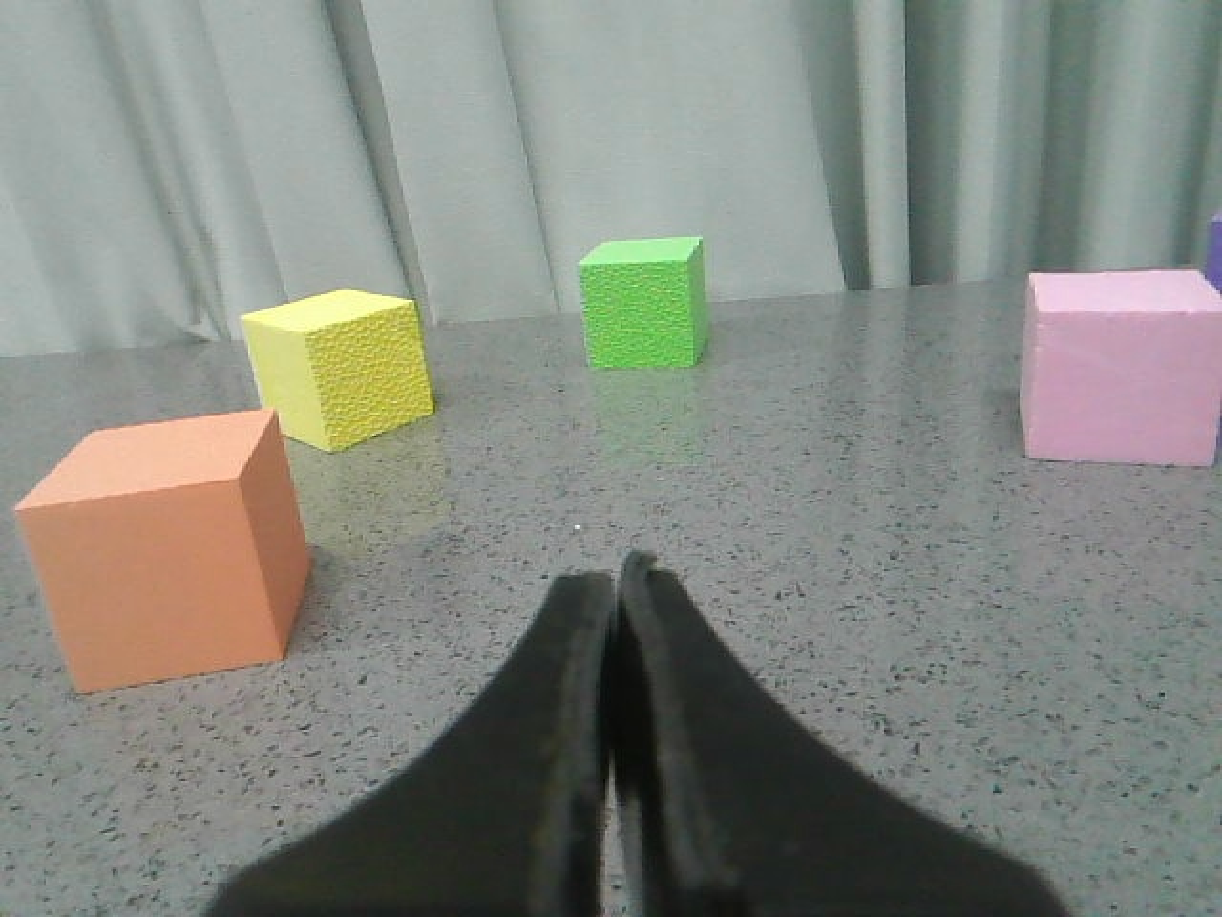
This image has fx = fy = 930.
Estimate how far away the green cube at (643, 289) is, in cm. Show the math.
True size: about 7.3 cm
Endpoints: (640, 239), (648, 365)
Size in the image = sqrt((648 - 640)^2 + (365 - 239)^2) = 126 px
Distance from the camera = focal length * true size / size in the image = 930 * 7.3 / 126 = 53.9 cm
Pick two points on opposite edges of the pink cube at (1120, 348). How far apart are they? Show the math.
True size: about 7.7 cm
Endpoints: (1120, 272), (1120, 461)
Size in the image = 461 - 272 = 189 px
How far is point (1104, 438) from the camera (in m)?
0.353
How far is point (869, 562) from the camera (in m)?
0.306
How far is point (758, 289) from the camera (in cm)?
63.6
